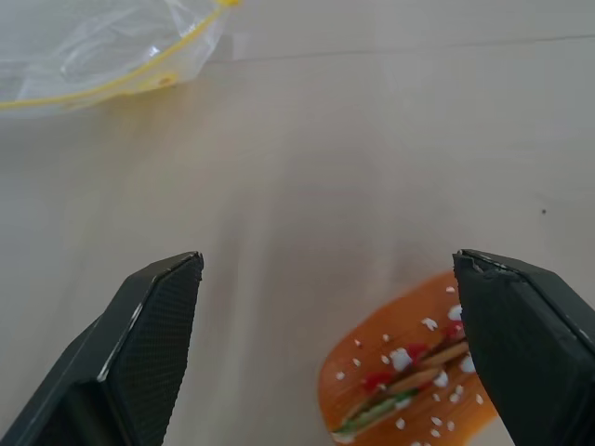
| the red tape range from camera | No red tape in this image |
| real distance the spot at <475, 326> to the spot at <271, 299> | 91 mm |
| the spot at <323, 381> z-depth | 133 mm |
| snack visible | Yes |
